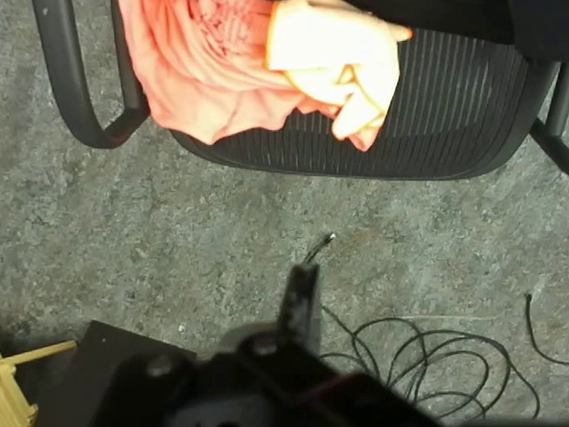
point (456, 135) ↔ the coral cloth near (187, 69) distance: 366mm
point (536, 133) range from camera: 812mm
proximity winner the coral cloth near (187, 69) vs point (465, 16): point (465, 16)
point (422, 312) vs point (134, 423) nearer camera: point (134, 423)
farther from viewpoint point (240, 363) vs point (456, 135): point (456, 135)
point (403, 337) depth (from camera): 1651mm
